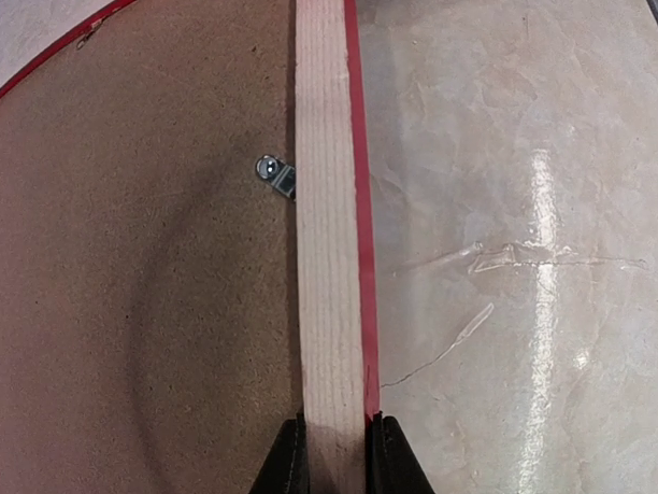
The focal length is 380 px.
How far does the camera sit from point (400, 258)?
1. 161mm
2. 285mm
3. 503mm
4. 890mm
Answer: 1.
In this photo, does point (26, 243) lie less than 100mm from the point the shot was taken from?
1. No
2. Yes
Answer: 1.
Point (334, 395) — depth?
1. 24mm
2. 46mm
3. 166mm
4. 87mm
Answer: 4.
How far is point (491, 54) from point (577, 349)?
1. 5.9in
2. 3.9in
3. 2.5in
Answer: 1.
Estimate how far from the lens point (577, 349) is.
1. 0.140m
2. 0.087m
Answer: 1.
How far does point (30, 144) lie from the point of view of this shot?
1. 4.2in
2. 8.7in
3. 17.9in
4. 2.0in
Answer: 2.
